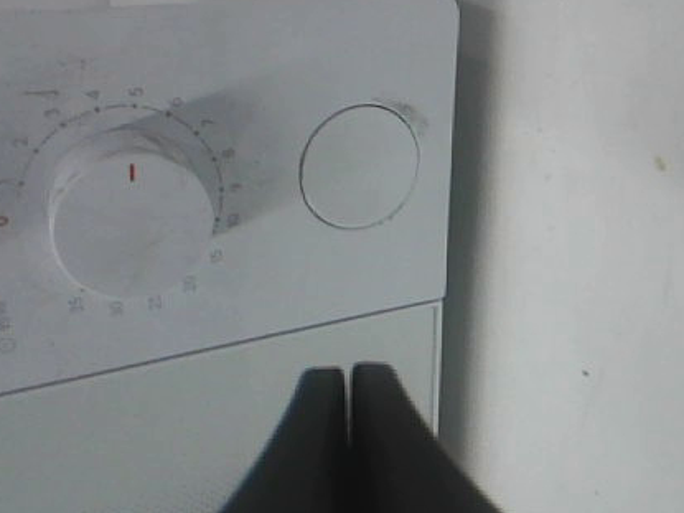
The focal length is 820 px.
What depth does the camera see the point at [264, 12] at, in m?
0.195 metres

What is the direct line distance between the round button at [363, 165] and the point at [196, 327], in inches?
2.5 inches

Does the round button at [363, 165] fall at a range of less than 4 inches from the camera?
No

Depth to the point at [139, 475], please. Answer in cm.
23.5 centimetres

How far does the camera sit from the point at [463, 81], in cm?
24.8 centimetres

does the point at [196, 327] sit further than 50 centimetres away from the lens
No

